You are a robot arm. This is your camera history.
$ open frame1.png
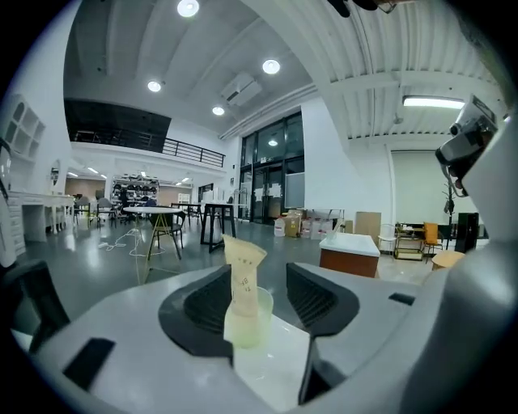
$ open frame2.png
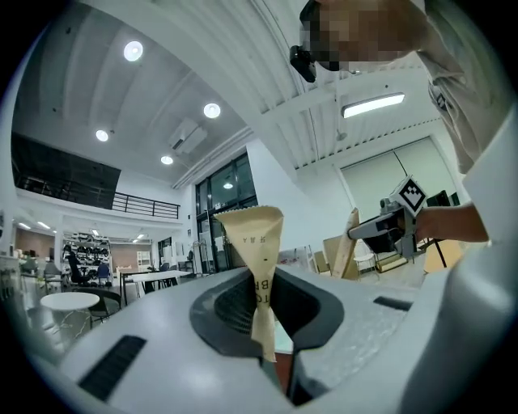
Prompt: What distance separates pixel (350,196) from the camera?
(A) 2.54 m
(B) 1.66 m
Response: (A) 2.54 m

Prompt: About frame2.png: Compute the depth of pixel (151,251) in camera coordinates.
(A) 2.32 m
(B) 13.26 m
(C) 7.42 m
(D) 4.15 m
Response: (C) 7.42 m

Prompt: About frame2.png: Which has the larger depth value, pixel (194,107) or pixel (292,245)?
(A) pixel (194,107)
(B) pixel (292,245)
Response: (A) pixel (194,107)

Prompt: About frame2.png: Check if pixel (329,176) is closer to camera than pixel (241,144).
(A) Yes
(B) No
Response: (A) Yes

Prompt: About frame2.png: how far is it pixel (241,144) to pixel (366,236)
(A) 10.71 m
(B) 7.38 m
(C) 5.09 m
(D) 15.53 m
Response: (C) 5.09 m

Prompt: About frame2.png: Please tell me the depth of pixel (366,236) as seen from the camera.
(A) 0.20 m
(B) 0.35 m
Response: (A) 0.20 m

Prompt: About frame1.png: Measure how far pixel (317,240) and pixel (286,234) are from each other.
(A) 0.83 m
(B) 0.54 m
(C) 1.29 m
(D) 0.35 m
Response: (A) 0.83 m

